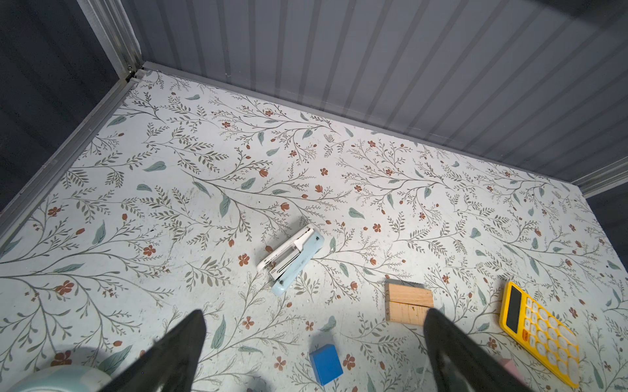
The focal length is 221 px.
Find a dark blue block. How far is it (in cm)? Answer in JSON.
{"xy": [325, 364], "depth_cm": 26.7}
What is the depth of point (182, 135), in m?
0.407
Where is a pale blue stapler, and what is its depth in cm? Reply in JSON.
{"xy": [290, 259], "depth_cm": 32.2}
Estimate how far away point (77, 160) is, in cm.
34.4
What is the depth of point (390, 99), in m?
0.505
